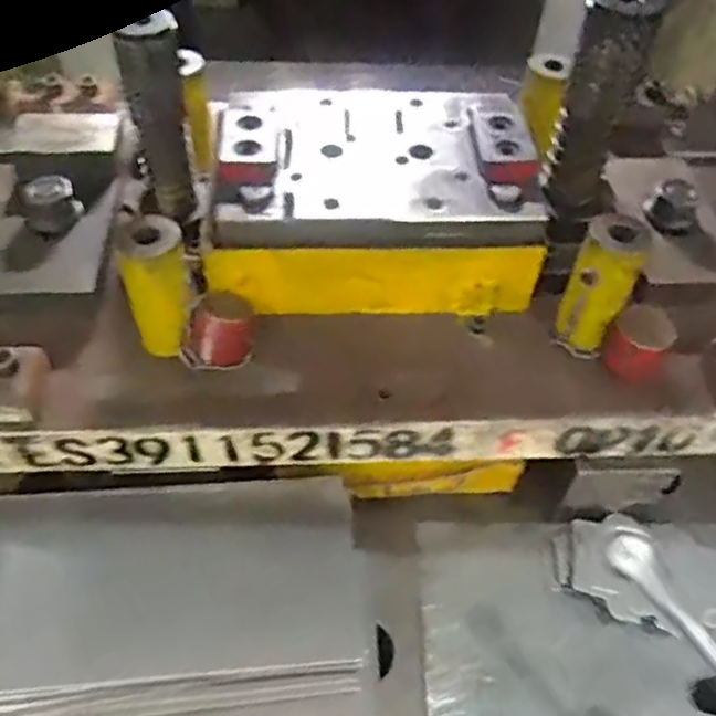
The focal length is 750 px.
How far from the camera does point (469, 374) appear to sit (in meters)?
0.554

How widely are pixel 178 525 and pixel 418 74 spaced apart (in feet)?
3.646

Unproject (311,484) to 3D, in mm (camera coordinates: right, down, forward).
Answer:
(-34, 91, 537)

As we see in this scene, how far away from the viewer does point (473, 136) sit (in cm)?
54.9

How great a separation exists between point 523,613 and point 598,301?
235 mm

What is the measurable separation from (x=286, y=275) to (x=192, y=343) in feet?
0.267

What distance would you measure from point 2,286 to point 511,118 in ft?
1.271

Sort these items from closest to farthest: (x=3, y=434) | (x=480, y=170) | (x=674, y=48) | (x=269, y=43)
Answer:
(x=3, y=434), (x=480, y=170), (x=674, y=48), (x=269, y=43)

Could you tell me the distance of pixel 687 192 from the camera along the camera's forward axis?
595mm

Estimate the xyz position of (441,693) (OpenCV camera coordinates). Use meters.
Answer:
(0.057, 0.230, 0.515)

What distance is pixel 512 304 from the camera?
1.817ft

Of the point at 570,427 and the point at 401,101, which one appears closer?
the point at 570,427

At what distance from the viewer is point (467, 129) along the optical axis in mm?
556

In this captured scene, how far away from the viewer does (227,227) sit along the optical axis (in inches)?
19.44

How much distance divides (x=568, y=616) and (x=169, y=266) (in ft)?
1.232

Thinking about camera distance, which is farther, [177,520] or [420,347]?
[420,347]

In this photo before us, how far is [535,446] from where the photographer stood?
1.731 ft

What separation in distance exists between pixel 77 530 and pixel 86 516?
0.034 feet

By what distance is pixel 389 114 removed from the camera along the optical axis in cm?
57.0

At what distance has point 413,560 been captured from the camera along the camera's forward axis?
0.576 meters

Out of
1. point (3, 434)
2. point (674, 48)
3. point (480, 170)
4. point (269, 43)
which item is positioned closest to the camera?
point (3, 434)

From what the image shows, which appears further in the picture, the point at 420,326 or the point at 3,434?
the point at 420,326

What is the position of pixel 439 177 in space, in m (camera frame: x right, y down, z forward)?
(0.057, -0.127, 0.527)
